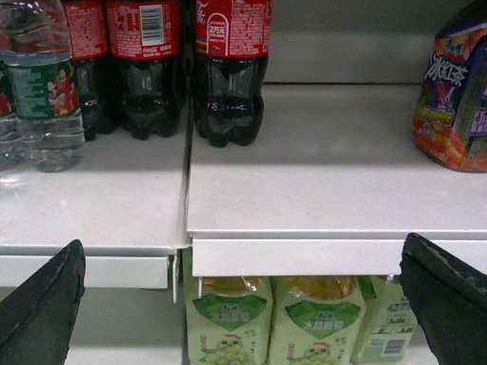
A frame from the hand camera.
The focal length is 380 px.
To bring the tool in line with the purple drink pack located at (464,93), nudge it right.
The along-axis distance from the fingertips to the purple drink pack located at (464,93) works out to 272 mm.
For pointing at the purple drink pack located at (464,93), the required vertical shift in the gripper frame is down.
